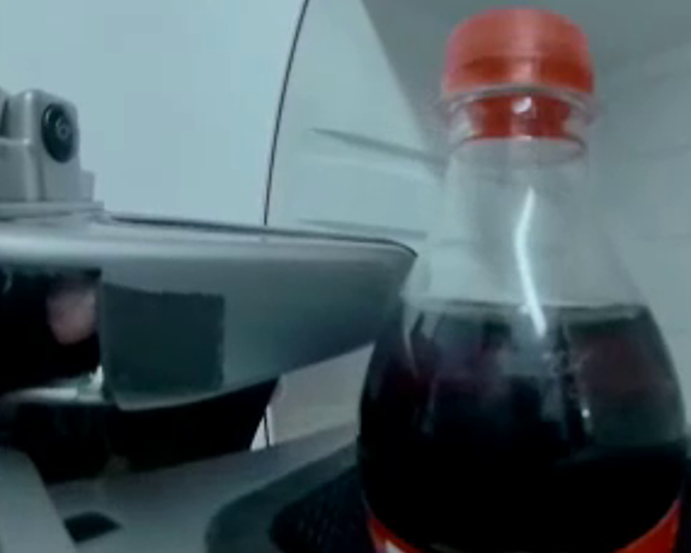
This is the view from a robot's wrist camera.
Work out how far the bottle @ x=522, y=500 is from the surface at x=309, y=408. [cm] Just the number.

11.8

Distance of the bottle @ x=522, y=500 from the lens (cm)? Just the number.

6.9

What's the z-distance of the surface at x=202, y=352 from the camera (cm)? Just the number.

7.8

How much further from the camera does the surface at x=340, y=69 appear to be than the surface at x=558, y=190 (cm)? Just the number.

8.5

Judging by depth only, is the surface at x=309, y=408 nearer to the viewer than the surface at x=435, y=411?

no

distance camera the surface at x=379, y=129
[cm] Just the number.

17.0

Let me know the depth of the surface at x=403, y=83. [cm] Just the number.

17.1

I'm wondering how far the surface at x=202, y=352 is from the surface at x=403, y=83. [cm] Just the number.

15.2

